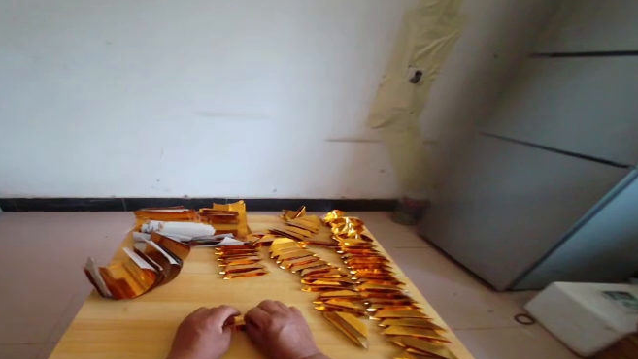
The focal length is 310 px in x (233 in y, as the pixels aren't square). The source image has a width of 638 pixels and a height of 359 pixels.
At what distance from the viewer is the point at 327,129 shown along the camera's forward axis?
1806 millimetres

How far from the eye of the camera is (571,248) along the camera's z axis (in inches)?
52.85

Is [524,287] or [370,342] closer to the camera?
[370,342]

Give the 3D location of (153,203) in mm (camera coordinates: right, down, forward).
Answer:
(-950, 165, 1620)

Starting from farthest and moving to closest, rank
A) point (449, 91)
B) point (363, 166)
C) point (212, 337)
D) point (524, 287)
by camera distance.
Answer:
point (363, 166) → point (449, 91) → point (524, 287) → point (212, 337)

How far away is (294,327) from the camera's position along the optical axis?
37.3 cm

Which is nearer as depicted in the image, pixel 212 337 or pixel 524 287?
pixel 212 337

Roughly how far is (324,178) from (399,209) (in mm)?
562

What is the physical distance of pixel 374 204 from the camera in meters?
2.080

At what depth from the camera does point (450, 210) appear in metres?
1.744

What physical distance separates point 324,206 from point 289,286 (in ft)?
5.085

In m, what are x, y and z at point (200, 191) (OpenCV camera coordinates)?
(-0.681, 0.078, 1.708)

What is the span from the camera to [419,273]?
1520mm

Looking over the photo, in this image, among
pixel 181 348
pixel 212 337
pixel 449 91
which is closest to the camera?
pixel 181 348

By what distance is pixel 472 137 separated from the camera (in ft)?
5.389

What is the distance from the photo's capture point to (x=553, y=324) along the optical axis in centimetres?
122.2

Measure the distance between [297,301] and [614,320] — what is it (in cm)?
122.3

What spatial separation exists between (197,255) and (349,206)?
1.538 m

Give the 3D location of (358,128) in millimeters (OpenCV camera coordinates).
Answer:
(184, -341, 1815)

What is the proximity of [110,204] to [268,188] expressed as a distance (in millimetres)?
943

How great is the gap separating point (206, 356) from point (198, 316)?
0.210 feet

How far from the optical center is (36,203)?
144.8 centimetres

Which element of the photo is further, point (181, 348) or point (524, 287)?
point (524, 287)
